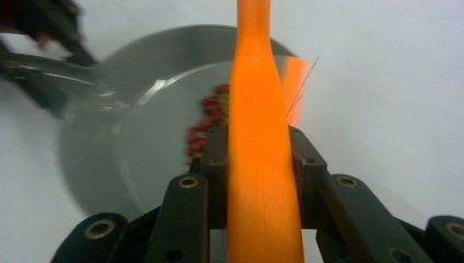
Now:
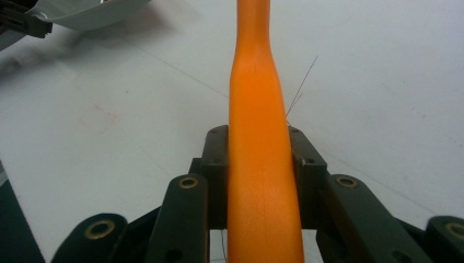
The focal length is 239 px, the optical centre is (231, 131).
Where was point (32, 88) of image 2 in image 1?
[43, 124]
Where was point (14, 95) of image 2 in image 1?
[18, 132]
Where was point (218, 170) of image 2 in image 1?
on the gripper
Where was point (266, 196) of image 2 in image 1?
moved
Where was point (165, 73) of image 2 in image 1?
hidden
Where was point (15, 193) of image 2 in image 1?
out of view
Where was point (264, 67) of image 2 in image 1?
moved
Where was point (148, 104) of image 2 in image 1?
hidden
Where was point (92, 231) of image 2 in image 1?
on the gripper
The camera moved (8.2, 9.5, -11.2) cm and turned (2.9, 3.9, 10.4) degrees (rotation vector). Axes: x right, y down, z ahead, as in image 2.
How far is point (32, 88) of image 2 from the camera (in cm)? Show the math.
Match in image 1: (43, 124)
Lens distortion: small
Without the rotation = (43, 124) rotated by (-2.9, -3.9, -10.4) degrees = (18, 174)
Disparity in y = 174 − 88 = 86 px
Pixels from centre = 174 − 131 = 43 px
Depth = (focal length × move down − pixels from centre × move ahead) / disparity = (239 × 9.5 − 43 × (-11.2)) / 86 = (2270.5 − (-481.6)) / 86 = 2752.1 / 86 = 32.0 cm
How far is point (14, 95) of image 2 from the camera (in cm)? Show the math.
Match in image 1: (18, 132)
Lens distortion: small
Without the rotation = (18, 132) rotated by (-2.9, -3.9, -10.4) degrees = (-9, 187)
Disparity in y = 187 − 95 = 92 px
Pixels from centre = 187 − 131 = 56 px
Depth = (focal length × move down − pixels from centre × move ahead) / disparity = (239 × 9.5 − 56 × (-11.2)) / 92 = (2270.5 − (-627.2)) / 92 = 2897.7 / 92 = 31.5 cm
